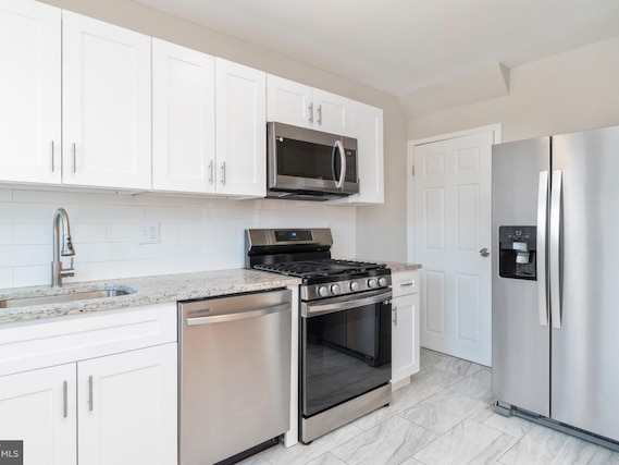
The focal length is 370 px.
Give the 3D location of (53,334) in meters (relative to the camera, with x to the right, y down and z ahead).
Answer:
(-0.94, 0.38, 1.33)

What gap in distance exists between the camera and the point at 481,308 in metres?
3.35

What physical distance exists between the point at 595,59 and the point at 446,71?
99cm

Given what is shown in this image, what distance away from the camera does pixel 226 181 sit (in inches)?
83.6

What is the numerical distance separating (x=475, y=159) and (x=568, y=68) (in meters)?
0.90

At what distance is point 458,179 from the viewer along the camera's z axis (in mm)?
3480

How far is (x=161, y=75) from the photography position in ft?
6.12

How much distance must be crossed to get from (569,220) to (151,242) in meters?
2.40

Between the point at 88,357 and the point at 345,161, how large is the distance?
189 cm

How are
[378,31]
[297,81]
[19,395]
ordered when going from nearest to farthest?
[19,395], [378,31], [297,81]

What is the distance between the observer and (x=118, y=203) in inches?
81.2

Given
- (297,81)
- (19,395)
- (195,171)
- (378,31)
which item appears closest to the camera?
(19,395)

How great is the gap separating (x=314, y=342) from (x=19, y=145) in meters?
1.69

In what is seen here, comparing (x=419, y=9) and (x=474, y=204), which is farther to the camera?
(x=474, y=204)

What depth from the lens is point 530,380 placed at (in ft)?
7.52

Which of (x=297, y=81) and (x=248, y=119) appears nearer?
(x=248, y=119)

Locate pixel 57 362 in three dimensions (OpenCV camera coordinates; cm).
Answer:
(-94, 48, 133)

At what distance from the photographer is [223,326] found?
173 centimetres

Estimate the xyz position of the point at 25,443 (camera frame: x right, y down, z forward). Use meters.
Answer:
(-1.02, 0.76, 1.29)

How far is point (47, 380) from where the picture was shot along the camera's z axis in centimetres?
132

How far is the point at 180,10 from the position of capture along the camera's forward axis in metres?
2.17

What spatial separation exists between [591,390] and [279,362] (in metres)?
1.71
